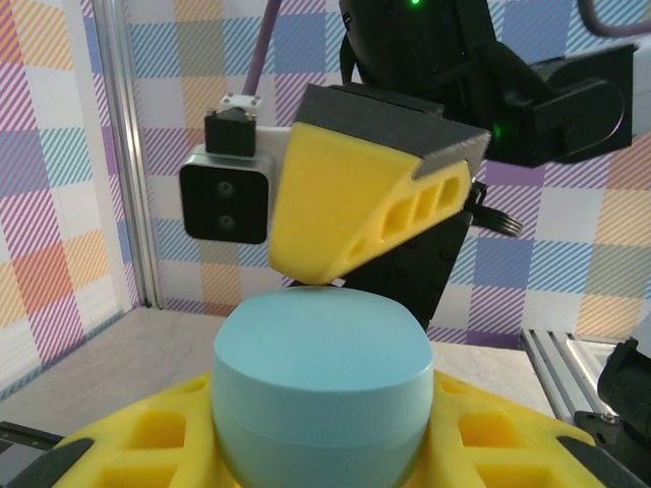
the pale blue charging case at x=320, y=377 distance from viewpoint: 2.3 inches
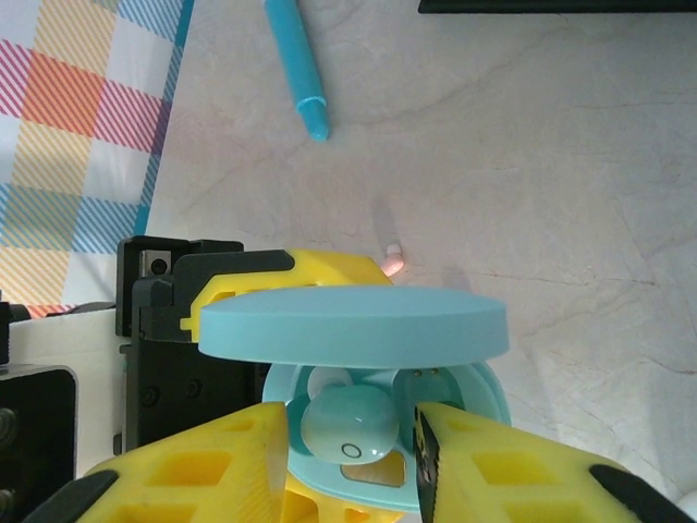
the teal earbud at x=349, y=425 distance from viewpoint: 3.4 inches
